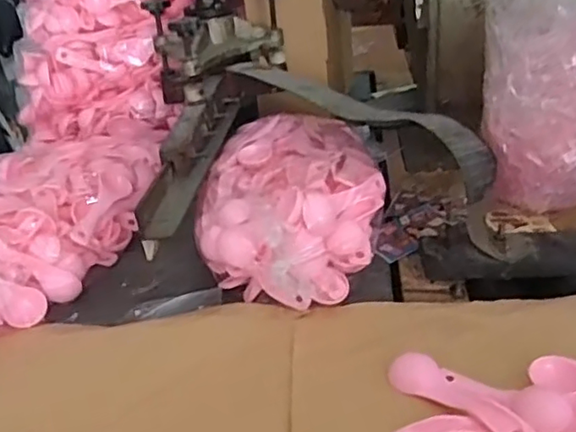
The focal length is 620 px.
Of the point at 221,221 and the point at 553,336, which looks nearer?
the point at 553,336

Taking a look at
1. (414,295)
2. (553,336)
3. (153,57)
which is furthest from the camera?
(153,57)

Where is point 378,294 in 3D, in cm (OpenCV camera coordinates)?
(7.9, 6.9, 54.7)

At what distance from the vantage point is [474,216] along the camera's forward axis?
550 millimetres

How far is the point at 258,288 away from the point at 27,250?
208 mm

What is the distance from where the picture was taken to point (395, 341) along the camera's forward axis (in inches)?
19.57

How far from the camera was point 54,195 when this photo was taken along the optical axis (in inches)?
24.20

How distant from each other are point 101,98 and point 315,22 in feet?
1.043

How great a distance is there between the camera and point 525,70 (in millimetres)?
493

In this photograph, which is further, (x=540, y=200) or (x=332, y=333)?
(x=540, y=200)

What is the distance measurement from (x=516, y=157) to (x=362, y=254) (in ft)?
0.538

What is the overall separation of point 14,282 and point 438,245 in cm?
38.1

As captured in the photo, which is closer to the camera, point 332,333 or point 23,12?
point 332,333

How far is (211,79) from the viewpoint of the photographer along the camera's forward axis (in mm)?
756

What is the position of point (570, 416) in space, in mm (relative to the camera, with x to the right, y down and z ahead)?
(175, 124, 385)

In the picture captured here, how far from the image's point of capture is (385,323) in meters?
0.515

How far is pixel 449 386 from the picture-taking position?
0.431 m

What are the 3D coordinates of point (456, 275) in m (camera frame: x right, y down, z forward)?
(0.148, 0.052, 0.546)

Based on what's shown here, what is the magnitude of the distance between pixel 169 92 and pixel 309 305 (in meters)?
0.396

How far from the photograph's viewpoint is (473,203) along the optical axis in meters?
0.552

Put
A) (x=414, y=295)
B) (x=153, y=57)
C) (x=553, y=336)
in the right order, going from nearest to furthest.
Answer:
(x=553, y=336) < (x=414, y=295) < (x=153, y=57)

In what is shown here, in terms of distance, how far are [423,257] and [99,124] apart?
492 millimetres

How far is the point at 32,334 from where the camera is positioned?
53.7 cm
